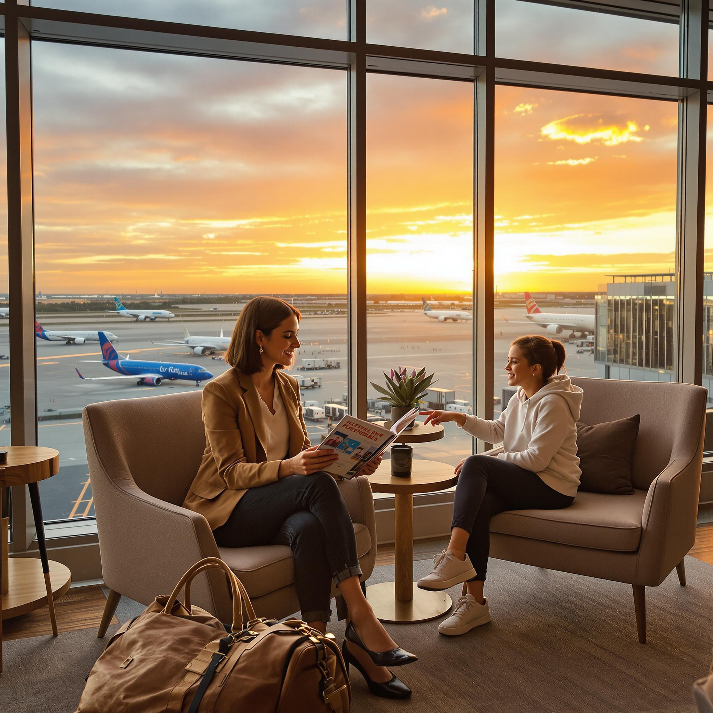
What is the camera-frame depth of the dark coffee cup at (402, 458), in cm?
268.9
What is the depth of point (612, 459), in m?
2.867
